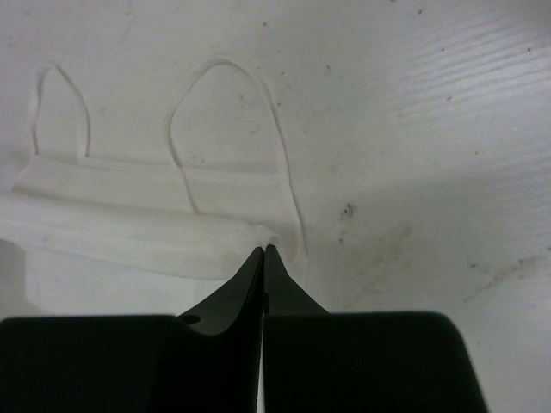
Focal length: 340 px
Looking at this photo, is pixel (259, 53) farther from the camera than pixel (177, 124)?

No

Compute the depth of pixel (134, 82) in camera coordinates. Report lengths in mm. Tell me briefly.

Approximately 256 mm.

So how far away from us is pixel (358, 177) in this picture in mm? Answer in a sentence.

Pixel (358, 177) sits about 187 mm away.

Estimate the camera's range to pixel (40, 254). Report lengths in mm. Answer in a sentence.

I'd say 369 mm.

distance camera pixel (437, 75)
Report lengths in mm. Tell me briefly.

About 160 mm from the camera.

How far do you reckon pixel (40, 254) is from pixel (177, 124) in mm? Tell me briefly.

Around 253 mm.

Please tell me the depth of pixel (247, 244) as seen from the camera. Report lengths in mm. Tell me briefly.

231 mm from the camera.

